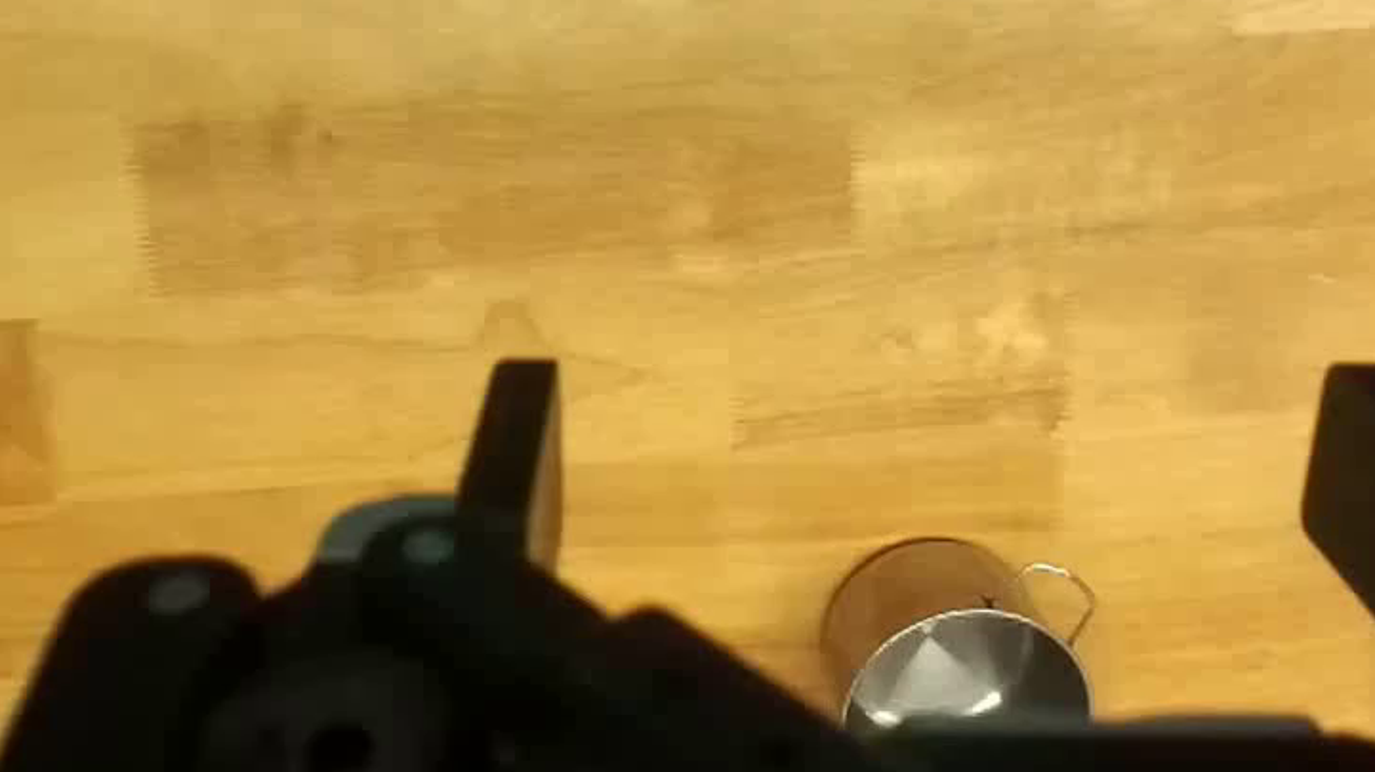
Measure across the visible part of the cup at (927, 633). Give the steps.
Physical span ~ 11.5 cm
Opposite edges: (821, 641), (1088, 623)
Span in pixels = sqrt((1088 - 821)**2 + (641 - 623)**2) = 268 px
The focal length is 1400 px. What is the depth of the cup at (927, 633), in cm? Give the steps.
Distance = focal length * physical span / span in pixels = 1400 * 11.5 / 268 = 60.1 cm
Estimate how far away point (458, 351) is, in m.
0.542
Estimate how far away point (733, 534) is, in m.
0.565
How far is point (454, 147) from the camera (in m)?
0.521
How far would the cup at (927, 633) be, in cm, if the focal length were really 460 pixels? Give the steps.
Distance = focal length * physical span / span in pixels = 460 * 11.5 / 268 = 19.7 cm
